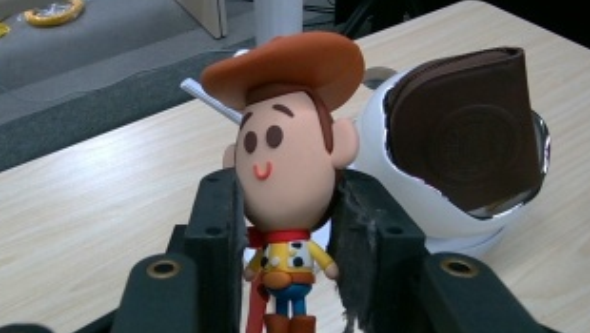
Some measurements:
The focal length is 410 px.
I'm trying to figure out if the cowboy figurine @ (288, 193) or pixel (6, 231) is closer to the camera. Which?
The cowboy figurine @ (288, 193).
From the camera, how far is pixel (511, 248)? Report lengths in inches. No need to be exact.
14 in.
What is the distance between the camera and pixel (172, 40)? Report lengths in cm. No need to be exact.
180 cm.
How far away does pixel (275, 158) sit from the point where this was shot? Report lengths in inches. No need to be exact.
4 in.
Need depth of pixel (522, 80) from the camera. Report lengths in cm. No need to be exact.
26 cm.
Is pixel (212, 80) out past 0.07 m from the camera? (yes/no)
Yes.
